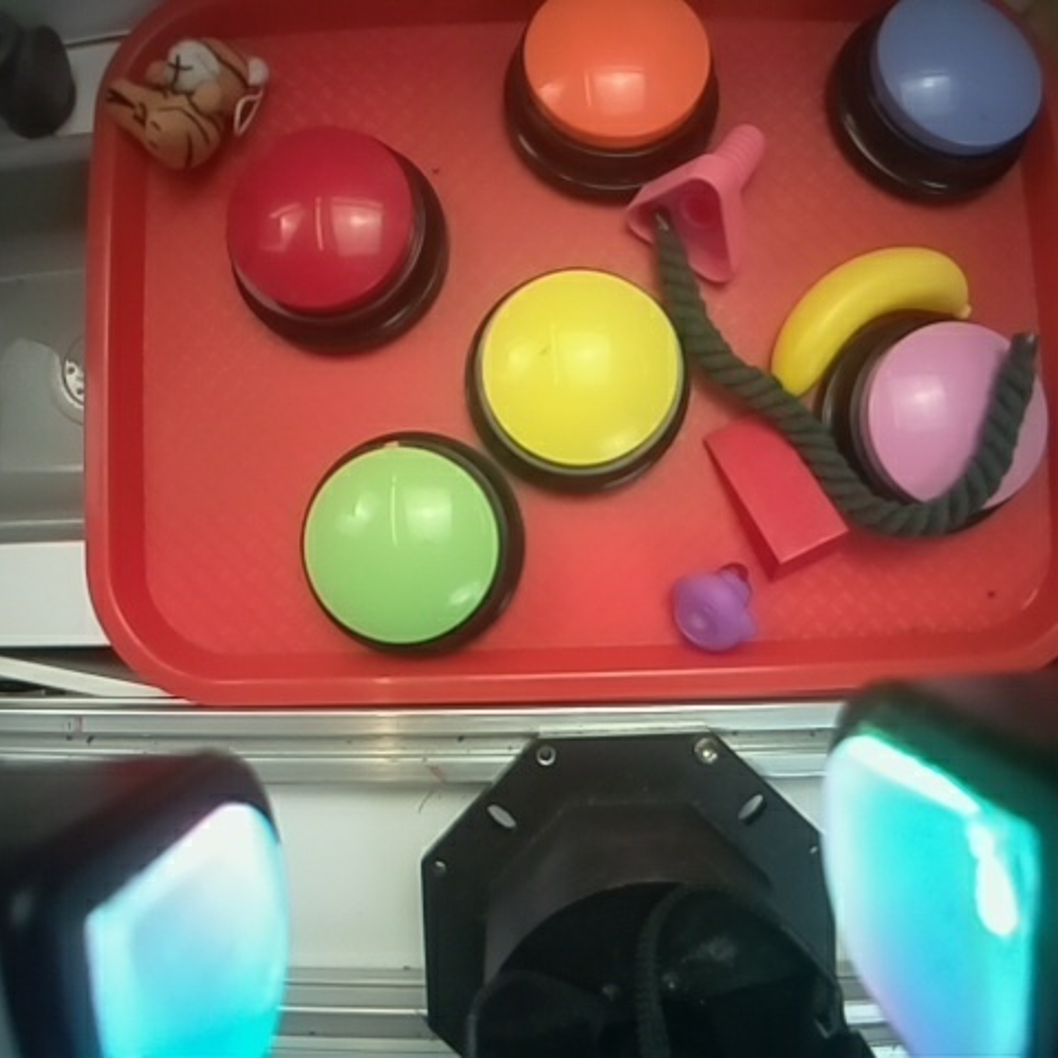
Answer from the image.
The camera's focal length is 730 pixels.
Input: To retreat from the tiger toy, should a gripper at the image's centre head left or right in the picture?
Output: right
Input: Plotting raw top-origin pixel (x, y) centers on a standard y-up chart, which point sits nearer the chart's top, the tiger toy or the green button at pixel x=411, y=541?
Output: the green button
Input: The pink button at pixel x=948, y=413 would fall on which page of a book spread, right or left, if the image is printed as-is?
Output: right
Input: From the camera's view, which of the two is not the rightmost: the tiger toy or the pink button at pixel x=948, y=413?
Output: the tiger toy
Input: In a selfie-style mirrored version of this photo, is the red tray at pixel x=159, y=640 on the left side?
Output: no
